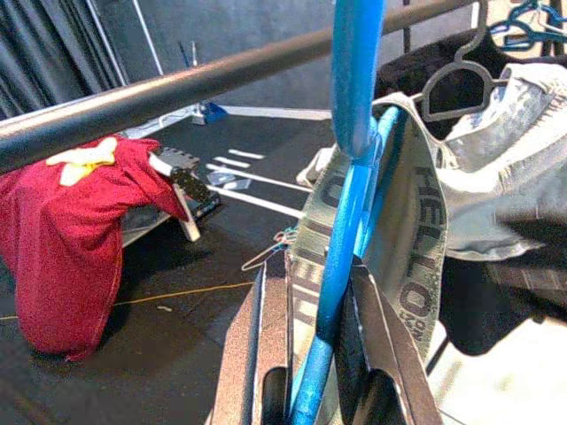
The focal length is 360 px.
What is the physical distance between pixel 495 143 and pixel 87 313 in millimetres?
1192

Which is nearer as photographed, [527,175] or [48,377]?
[527,175]

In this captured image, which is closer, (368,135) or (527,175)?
(368,135)

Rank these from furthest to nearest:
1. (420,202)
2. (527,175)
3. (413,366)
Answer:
(527,175), (420,202), (413,366)

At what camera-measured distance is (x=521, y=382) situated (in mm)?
921

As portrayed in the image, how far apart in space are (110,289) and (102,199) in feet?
0.929

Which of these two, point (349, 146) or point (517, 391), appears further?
point (517, 391)

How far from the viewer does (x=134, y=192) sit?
1.185m

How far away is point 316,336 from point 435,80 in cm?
46.2

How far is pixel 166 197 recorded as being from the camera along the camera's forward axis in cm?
123.0

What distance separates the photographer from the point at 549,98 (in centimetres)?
41.4

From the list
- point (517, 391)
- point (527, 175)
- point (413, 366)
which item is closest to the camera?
point (413, 366)

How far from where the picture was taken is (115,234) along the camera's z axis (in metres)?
1.129

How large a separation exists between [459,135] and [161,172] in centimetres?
100.7

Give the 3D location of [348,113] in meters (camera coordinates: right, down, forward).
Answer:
(0.012, -0.019, 0.071)

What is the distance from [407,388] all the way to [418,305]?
0.087 meters

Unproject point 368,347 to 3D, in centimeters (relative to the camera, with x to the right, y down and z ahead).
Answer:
(1.6, 2.6, 6.9)

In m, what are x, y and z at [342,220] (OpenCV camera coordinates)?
(0.013, 0.002, 0.086)

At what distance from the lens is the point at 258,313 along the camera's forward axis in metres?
0.077

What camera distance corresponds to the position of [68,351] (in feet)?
3.845

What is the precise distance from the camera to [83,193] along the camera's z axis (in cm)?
114.2

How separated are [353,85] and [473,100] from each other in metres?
0.480

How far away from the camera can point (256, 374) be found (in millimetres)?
65
